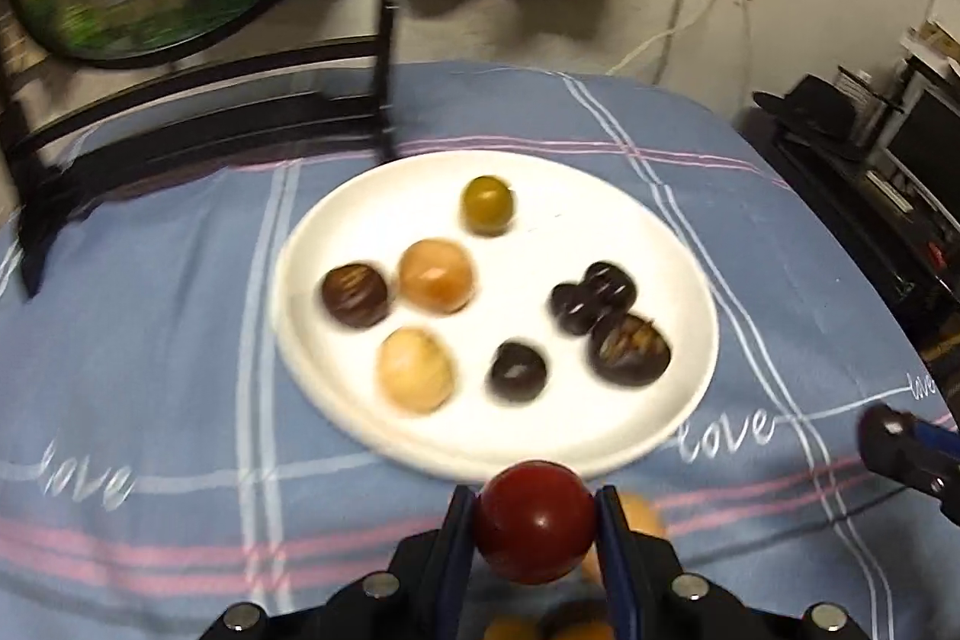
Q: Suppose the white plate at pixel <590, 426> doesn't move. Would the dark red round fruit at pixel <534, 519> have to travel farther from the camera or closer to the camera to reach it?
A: farther
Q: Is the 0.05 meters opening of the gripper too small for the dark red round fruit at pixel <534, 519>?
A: nope
